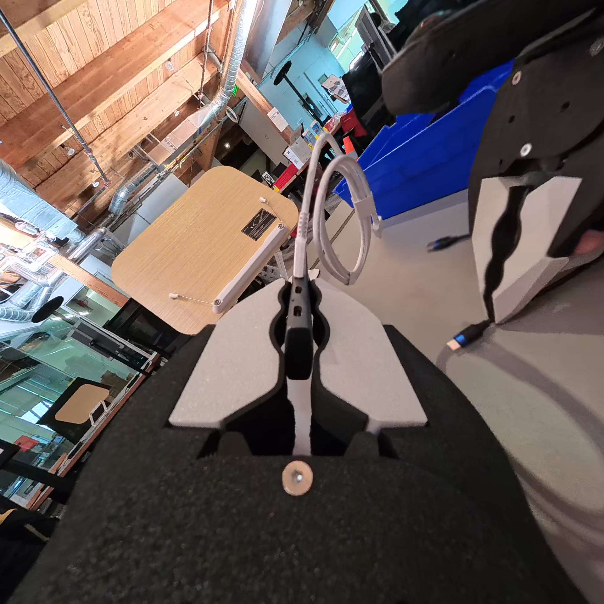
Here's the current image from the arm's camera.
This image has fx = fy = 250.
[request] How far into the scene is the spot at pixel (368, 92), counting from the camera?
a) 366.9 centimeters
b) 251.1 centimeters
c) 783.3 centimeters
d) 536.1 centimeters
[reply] b
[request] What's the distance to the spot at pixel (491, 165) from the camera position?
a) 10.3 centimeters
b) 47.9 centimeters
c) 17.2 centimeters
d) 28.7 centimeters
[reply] c
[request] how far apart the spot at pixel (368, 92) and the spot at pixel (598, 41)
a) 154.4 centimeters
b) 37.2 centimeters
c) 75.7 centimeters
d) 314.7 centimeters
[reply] d
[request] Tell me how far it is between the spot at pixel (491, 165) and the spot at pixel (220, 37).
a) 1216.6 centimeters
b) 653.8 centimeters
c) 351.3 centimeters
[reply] b
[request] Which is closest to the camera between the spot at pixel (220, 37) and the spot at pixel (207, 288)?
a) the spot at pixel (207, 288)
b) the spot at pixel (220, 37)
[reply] a
